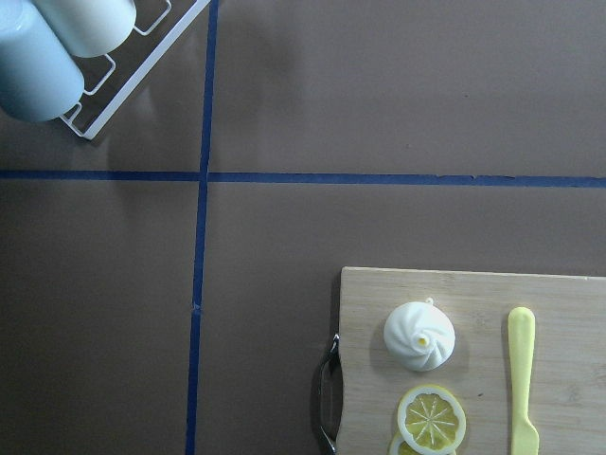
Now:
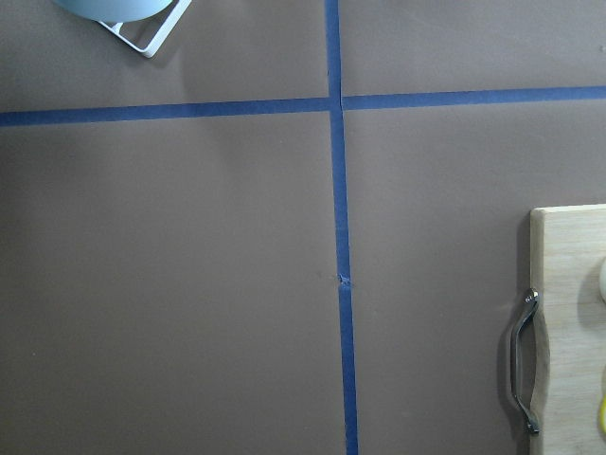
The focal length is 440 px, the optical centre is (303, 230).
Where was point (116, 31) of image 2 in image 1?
[69, 123]
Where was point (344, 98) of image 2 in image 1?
[209, 173]
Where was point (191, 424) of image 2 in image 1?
[78, 399]
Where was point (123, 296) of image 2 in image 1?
[49, 297]
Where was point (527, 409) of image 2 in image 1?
[332, 439]
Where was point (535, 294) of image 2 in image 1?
[337, 337]
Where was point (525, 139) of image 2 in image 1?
[341, 212]
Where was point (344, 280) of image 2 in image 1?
[196, 306]
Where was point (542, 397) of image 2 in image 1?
[338, 428]
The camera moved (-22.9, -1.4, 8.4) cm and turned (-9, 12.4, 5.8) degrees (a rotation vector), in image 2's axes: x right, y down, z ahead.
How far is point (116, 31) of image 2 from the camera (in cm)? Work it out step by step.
Same point in image 1: (69, 123)
Lens distortion: small
With the camera's turn undone = (69, 123) rotated by (9, -12.4, -5.8) degrees = (-106, 57)
Disparity in x = -106 - 116 = -222 px
Pixels from centre = -106 - 303 = -409 px
Depth = (focal length × move right - pixels from centre × move ahead) / disparity = (440 × (-22.9) - (-409) × 8.4) / (-222) = (-10076 - (-3435.6)) / (-222) = -6640.4 / (-222) = 29.9 cm
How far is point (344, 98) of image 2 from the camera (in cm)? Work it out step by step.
Same point in image 1: (209, 173)
Lens distortion: small
With the camera's turn undone = (209, 173) rotated by (9, -12.4, -5.8) degrees = (88, 109)
Disparity in x = 88 - 344 = -256 px
Pixels from centre = 88 - 303 = -215 px
Depth = (focal length × move right - pixels from centre × move ahead) / disparity = (440 × (-22.9) - (-215) × 8.4) / (-256) = (-10076 - (-1806)) / (-256) = -8270 / (-256) = 32.3 cm
